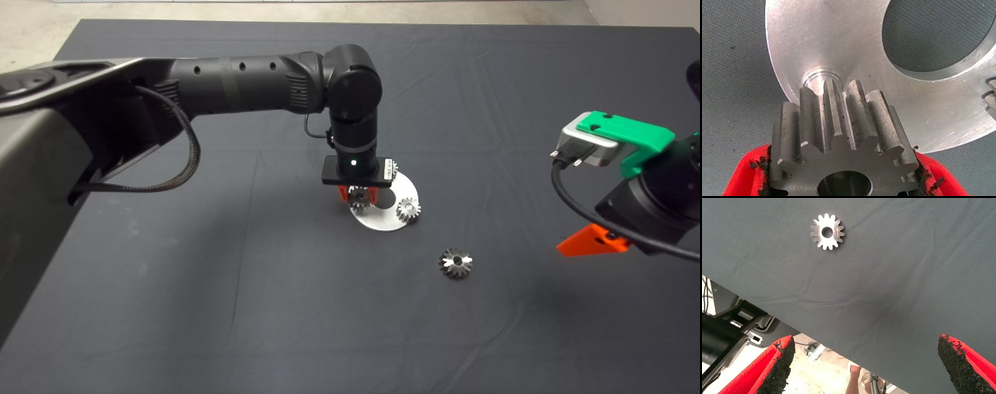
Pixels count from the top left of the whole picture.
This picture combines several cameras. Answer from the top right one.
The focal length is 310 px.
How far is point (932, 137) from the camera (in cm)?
15.2
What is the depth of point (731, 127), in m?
0.146
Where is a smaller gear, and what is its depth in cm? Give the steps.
Position in the image: (840, 169)
Endpoints: (772, 145), (914, 155)
Size in pixels = √((914 - 772)² + (155 - 145)²) = 142 px
Actual size ≈ 3.9 cm
Distance from the camera = focal length · actual size / size in pixels = 310 · 3.9 / 142 = 8.5 cm
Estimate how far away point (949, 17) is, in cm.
12.6
